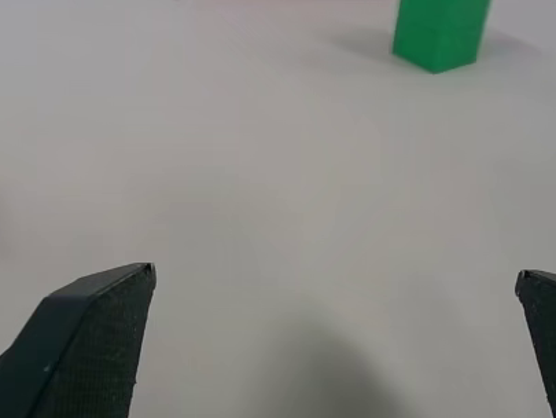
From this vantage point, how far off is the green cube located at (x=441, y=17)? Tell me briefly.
Its depth is about 24.1 centimeters.
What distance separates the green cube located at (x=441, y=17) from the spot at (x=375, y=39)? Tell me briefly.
About 4.1 centimeters.
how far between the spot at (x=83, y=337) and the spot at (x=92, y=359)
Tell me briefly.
Around 0.5 centimeters, point to point.
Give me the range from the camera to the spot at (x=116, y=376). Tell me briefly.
Around 8.3 centimeters.
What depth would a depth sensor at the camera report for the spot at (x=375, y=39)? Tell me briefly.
The camera is 27.5 centimeters from the spot at (x=375, y=39).
